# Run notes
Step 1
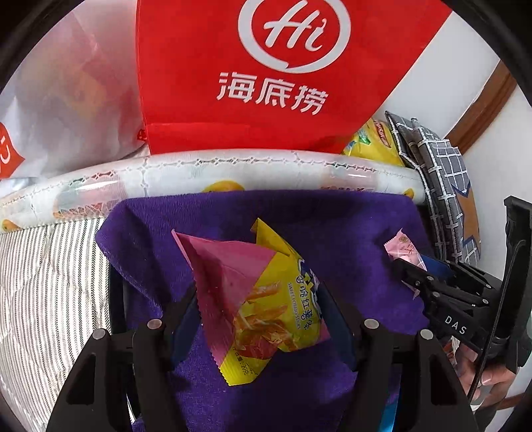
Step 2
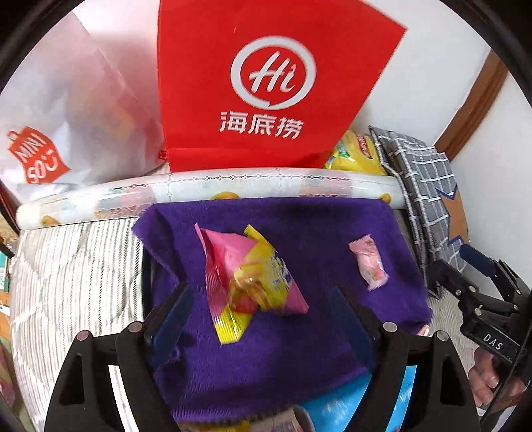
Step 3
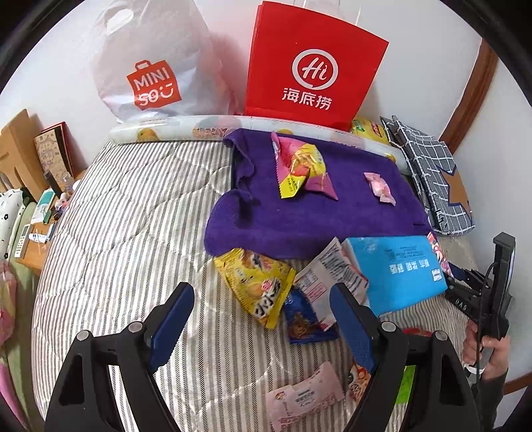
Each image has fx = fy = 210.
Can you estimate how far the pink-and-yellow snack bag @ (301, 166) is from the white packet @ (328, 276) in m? 0.146 m
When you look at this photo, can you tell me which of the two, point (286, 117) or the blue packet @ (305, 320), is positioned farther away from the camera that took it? Point (286, 117)
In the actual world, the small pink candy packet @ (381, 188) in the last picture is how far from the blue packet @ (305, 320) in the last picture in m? 0.263 m
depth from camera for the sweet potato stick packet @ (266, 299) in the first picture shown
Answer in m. 0.096 m
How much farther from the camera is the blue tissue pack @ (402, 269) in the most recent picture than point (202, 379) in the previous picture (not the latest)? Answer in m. 0.031 m
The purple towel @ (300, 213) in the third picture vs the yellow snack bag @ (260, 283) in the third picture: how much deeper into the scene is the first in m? 0.098 m
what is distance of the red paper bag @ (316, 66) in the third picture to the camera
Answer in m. 0.265 m
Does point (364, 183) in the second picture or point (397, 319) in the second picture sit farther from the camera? Point (364, 183) in the second picture
